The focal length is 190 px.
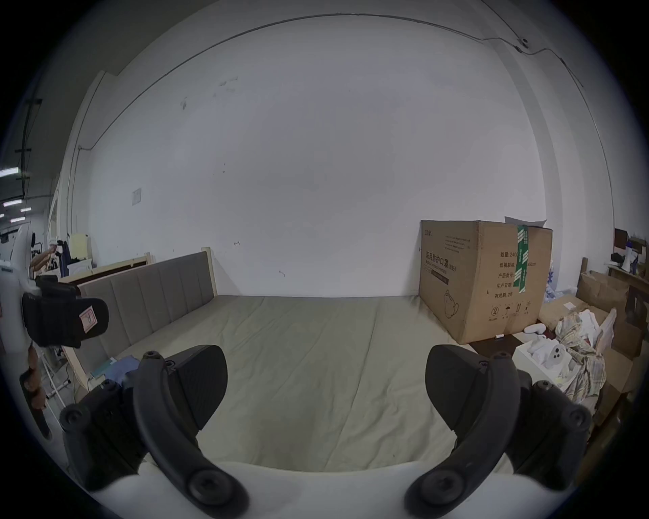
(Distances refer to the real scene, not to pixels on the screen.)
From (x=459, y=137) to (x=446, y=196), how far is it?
0.495 m

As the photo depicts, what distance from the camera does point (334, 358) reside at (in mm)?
639

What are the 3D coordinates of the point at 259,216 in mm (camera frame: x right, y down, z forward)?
(-437, -292, 1231)

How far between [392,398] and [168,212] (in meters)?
1.970

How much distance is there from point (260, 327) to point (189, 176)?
1.328 meters

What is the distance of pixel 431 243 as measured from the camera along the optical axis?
97.4cm

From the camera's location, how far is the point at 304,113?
41.81 inches

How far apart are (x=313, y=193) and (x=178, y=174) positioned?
1.227m

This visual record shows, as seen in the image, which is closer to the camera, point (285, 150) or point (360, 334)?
point (360, 334)

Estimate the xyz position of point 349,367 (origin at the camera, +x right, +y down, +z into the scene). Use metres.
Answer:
(0.084, 0.367, 0.587)

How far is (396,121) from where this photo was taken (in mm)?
1009

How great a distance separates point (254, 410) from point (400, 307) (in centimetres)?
89.0

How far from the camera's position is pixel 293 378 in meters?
0.539

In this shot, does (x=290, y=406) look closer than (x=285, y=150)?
Yes

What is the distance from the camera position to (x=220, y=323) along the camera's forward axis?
0.894 meters

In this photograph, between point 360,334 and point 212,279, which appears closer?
point 360,334

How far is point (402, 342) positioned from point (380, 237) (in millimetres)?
677

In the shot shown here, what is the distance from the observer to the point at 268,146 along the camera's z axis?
3.712 feet

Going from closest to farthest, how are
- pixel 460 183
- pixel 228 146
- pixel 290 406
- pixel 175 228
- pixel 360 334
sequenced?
1. pixel 290 406
2. pixel 360 334
3. pixel 460 183
4. pixel 228 146
5. pixel 175 228

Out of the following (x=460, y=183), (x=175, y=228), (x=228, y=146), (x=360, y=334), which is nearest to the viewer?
(x=360, y=334)

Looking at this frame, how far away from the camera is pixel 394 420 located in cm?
35.1

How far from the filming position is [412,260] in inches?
46.33

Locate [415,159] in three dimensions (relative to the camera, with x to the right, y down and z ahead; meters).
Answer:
(0.590, -0.652, 1.050)
